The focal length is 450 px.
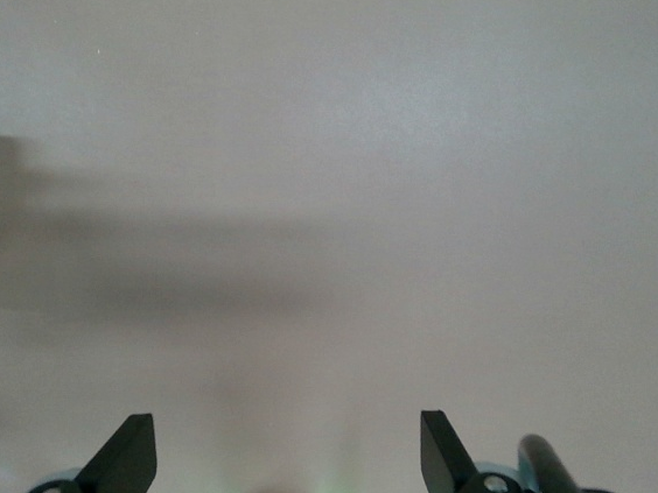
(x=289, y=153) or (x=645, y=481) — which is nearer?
(x=289, y=153)

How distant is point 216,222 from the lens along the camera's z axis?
61.6 cm

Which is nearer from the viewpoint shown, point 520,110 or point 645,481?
point 520,110

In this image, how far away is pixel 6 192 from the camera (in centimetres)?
61.3

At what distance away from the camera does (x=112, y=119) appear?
592mm

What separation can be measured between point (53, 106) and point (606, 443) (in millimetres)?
918

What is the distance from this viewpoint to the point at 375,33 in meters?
0.57

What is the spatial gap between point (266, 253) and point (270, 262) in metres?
0.01

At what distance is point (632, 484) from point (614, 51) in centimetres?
62.2

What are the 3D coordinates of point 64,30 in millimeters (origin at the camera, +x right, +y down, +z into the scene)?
(-339, -277, 571)

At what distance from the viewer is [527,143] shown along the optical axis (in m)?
0.59

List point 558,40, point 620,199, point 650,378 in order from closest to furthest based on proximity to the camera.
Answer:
point 558,40 < point 620,199 < point 650,378

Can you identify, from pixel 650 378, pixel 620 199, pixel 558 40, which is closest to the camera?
pixel 558 40

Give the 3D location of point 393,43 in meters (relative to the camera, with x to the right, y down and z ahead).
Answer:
(0.081, -0.254, 0.569)

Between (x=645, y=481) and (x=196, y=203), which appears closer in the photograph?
(x=196, y=203)

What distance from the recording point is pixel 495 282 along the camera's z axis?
62.5 centimetres

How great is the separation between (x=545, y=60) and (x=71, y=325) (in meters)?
0.74

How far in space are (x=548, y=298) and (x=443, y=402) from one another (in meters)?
0.21

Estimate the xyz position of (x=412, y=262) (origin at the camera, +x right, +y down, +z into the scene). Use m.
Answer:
(0.114, 0.023, 0.622)

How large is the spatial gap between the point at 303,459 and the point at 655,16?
0.76 m

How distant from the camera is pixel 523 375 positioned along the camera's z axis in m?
0.65

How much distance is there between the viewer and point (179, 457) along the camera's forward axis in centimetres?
69.0

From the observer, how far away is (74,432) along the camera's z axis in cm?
68.5
